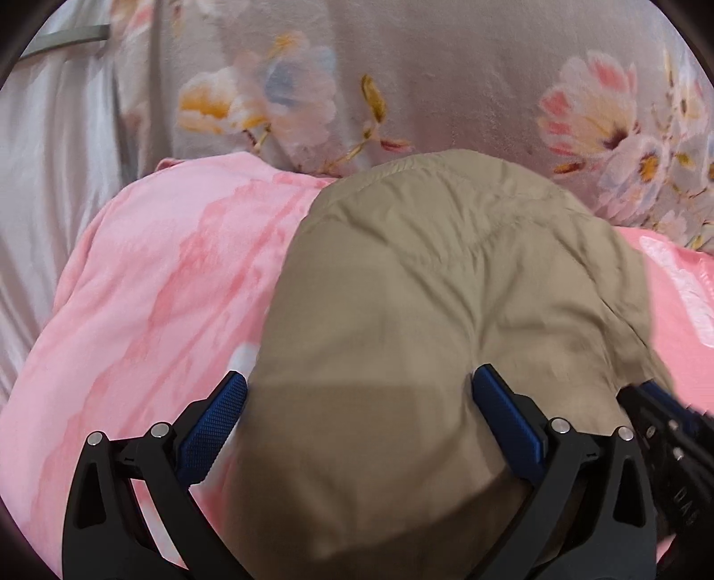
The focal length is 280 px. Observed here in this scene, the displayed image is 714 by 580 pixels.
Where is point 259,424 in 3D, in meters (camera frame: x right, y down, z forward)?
(-0.036, 0.049, 0.087)

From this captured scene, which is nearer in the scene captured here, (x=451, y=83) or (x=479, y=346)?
(x=479, y=346)

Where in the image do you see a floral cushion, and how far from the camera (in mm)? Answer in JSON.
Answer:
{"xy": [446, 67], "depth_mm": 236}

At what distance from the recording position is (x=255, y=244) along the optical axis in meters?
0.284

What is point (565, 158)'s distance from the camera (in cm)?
26.8

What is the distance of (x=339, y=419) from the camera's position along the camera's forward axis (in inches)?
3.34

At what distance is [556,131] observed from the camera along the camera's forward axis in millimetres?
243

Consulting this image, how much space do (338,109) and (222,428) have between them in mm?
388

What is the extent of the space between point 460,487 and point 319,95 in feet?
1.395

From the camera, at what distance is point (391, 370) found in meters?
0.097

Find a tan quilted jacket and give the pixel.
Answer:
(446,290)

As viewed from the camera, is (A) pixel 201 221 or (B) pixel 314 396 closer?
(B) pixel 314 396

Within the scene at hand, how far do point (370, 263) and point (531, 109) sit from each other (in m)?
0.326

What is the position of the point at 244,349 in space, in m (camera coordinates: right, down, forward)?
(-0.088, 0.046, 0.198)

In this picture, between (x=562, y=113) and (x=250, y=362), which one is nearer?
(x=250, y=362)

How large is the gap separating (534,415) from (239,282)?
0.262 metres

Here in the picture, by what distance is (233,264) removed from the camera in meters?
0.263

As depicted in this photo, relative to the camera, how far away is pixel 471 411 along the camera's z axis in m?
0.097

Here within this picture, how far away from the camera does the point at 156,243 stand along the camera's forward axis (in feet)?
0.816
